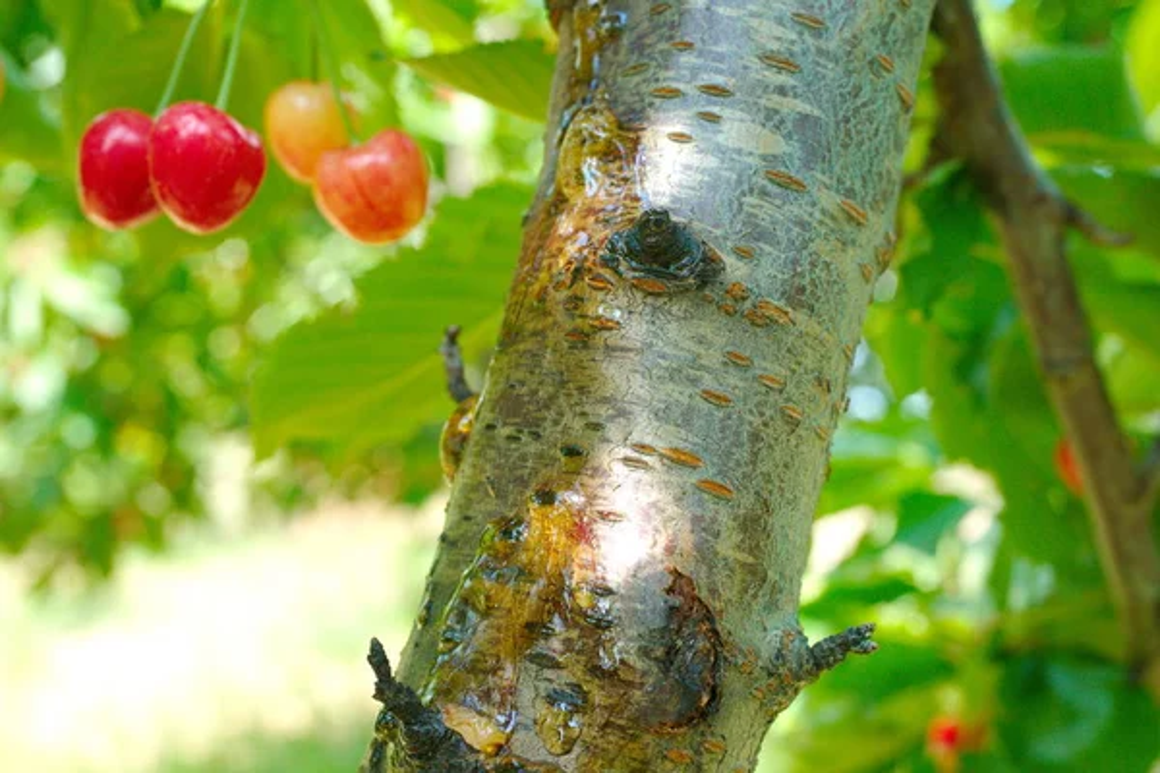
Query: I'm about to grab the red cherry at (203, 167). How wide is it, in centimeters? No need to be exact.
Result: The real width of the red cherry at (203, 167) is roughly 2 cm.
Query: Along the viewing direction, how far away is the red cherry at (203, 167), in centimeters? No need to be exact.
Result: Relative to the camera, the red cherry at (203, 167) sits at a depth of 34 cm.
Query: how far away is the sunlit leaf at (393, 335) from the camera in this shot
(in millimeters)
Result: Looking through the camera, the sunlit leaf at (393, 335) is about 384 mm away.
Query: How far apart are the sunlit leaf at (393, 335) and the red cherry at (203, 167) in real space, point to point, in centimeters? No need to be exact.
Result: The vector from the sunlit leaf at (393, 335) to the red cherry at (203, 167) has a length of 6 cm.
